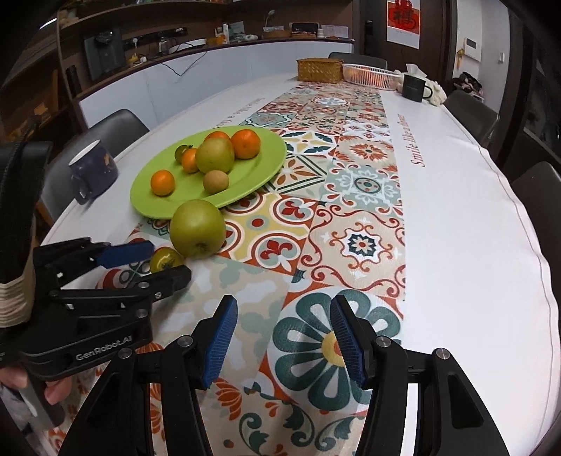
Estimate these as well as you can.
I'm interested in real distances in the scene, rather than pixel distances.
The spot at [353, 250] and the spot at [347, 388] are 110 millimeters apart.
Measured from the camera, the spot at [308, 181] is 240 millimeters away.
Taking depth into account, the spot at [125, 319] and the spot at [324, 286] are 134 millimeters apart.
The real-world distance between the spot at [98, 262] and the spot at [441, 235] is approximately 317 millimeters.
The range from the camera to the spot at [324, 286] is 160 millimeters.
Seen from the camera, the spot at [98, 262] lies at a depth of 123 millimeters.
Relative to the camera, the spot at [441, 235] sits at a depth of 182 millimeters.
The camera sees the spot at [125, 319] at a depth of 79 millimeters.
